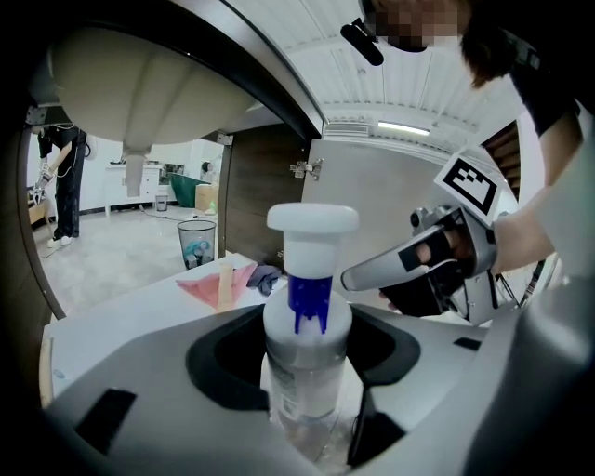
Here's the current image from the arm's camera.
> What distance is there between the surface at [402, 190] and the surface at [239, 185] (centimeters)? No need to be exact.
56
> Tell me how far it is between the bin near [195, 242] and the surface at [290, 223]. Answer in centimeters. No need to be exact.
86
> What's the distance from my viewpoint to the bin near [195, 242] (centimeters)? No need to be exact.
69
> Determine the additional camera distance of the surface at [239, 185] over the surface at [276, 159]. Answer in centimeters. No need to be exact.
10
> depth of the surface at [386, 138]
Answer in centimeters. No need to be exact.
340
> Depth reading at the surface at [290, 223] (centimeters)? No need to be exact.
6
> What's the range from the camera to the surface at [402, 190] (centimeters)? No need to be exact.
29
> What's the camera depth reading for the surface at [328, 264] (centimeters)? No need to be exact.
7
